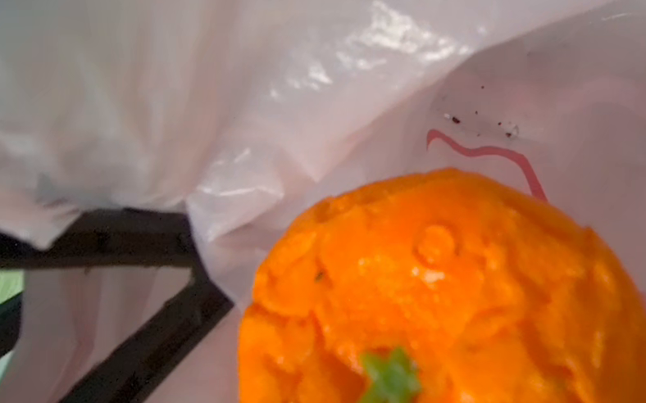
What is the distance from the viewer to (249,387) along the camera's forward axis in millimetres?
75

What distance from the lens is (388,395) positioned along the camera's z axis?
64 mm

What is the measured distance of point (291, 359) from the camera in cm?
7.3

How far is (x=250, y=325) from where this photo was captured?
0.08 meters

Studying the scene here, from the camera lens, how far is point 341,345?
0.07 m
